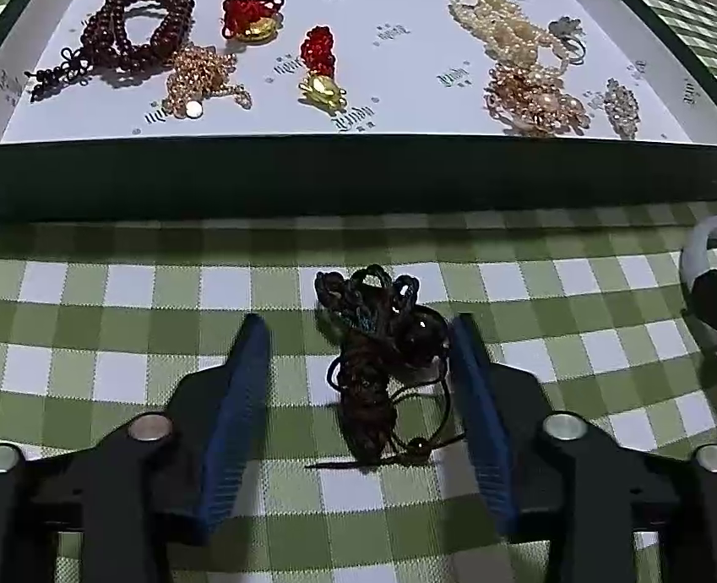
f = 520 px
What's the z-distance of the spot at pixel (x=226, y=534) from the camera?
11.3 centimetres from the camera.
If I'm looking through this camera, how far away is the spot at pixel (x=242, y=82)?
Its depth is about 19.5 centimetres.
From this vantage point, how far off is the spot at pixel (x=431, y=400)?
The spot at pixel (x=431, y=400) sits about 13.8 centimetres away.
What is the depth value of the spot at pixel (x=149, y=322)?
I'd estimate 13.9 centimetres.
